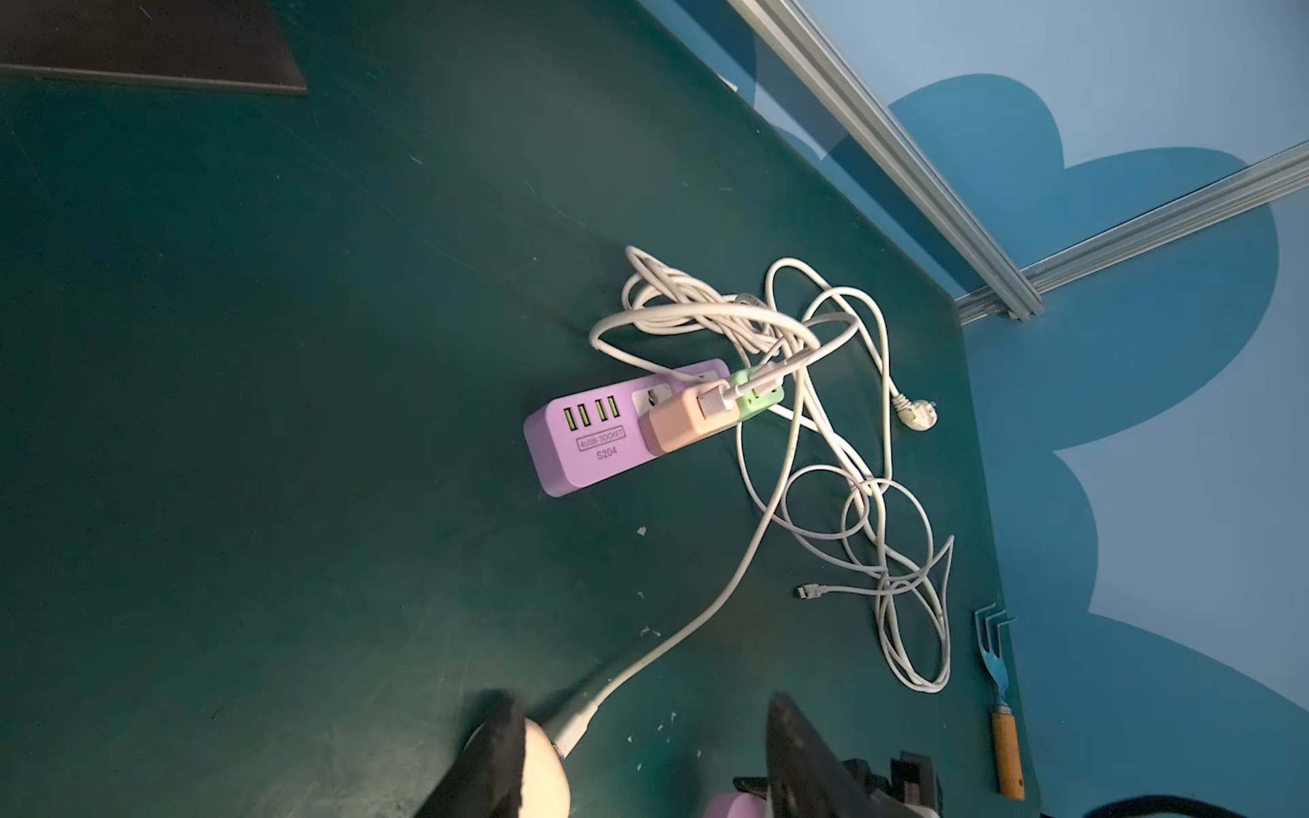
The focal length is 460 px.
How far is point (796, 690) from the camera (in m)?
0.357
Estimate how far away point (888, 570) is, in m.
0.466
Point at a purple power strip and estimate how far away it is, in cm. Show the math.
Location: (583, 435)
Edges: (596, 389), (627, 469)
Span in the image = √((627 - 596)² + (469 - 389)²) = 86 px
True span ≈ 4.7 cm
Distance from the camera = focal length · true span / span in the image = 460 · 4.7 / 86 = 25.1 cm
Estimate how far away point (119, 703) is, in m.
0.160
